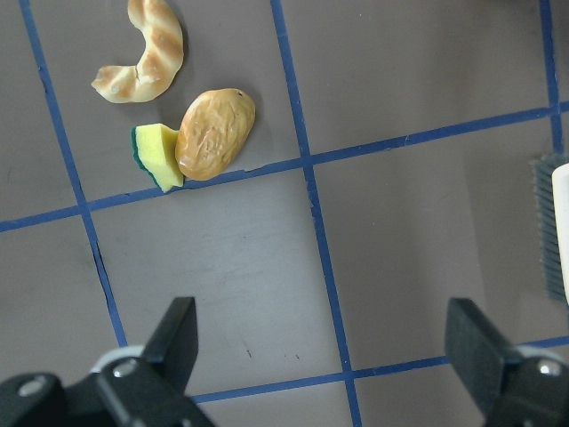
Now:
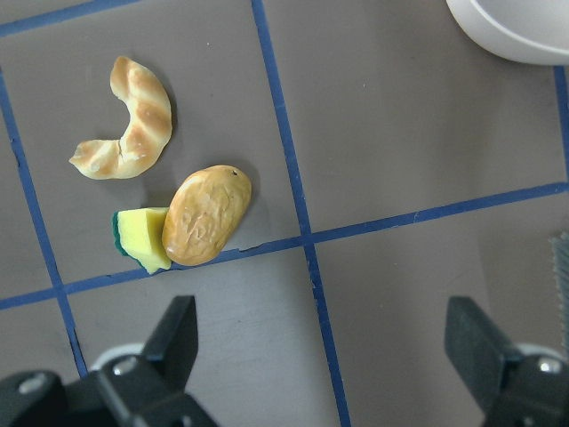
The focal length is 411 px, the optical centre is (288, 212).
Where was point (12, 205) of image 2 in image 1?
[40, 130]
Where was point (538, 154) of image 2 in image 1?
[523, 81]
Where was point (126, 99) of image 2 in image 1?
[142, 26]
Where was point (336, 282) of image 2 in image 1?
[333, 201]
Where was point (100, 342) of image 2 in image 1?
[120, 255]
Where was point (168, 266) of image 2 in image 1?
[180, 184]
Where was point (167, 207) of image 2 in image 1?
[179, 126]
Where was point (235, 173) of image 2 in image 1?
[240, 93]
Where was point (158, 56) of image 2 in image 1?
out of view
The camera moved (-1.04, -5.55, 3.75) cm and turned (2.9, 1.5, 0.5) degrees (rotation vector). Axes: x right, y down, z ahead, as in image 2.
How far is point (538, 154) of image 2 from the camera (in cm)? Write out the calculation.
Match in image 1: (523, 81)
Lens distortion: small
With the camera's turn undone = (523, 81) rotated by (-2.9, -1.5, -0.5) degrees = (505, 103)
Disparity in y = 103 - 154 = -51 px
Pixels from centre = 103 - 212 = -109 px
Depth = (focal length * move down - pixels from centre * move ahead) / disparity = (411 * (-5.55) - (-109) * 3.75) / (-51) = (-2281.05 - (-408.75)) / (-51) = -1872.3 / (-51) = 36.7 cm
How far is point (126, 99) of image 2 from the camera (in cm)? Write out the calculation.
Match in image 1: (142, 26)
Lens distortion: small
With the camera's turn undone = (142, 26) rotated by (-2.9, -1.5, -0.5) degrees = (132, 50)
Disparity in y = 50 - 99 = -49 px
Pixels from centre = 50 - 212 = -162 px
Depth = (focal length * move down - pixels from centre * move ahead) / disparity = (411 * (-5.55) - (-162) * 3.75) / (-49) = (-2281.05 - (-607.5)) / (-49) = -1673.55 / (-49) = 34.2 cm
